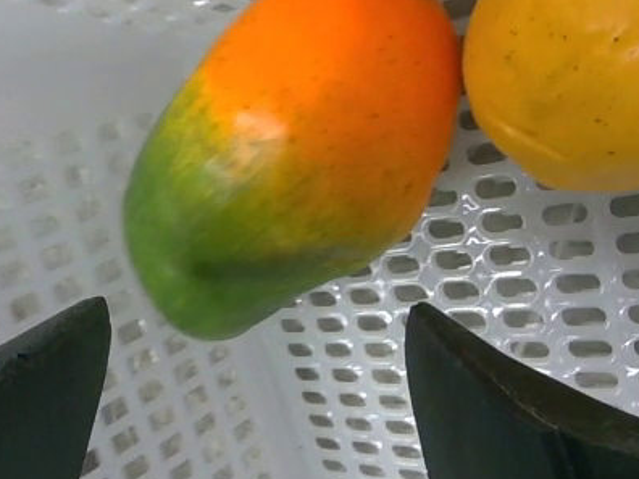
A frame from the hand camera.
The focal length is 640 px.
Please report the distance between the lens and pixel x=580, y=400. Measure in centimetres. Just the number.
9.1

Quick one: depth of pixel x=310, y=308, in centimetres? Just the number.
21.6

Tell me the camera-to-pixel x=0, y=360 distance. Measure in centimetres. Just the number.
10.1

